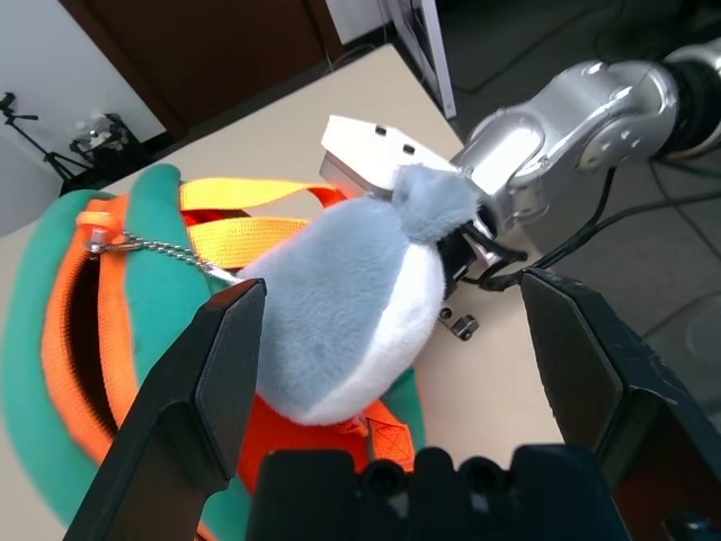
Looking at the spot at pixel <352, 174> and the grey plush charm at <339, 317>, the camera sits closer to the grey plush charm at <339, 317>.
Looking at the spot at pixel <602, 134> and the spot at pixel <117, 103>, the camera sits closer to the spot at pixel <602, 134>.
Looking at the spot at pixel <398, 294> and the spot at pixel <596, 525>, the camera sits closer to the spot at pixel <596, 525>.
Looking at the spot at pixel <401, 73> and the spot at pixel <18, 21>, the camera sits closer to the spot at pixel <401, 73>.
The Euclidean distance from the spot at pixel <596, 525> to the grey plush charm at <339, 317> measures 0.096 meters.
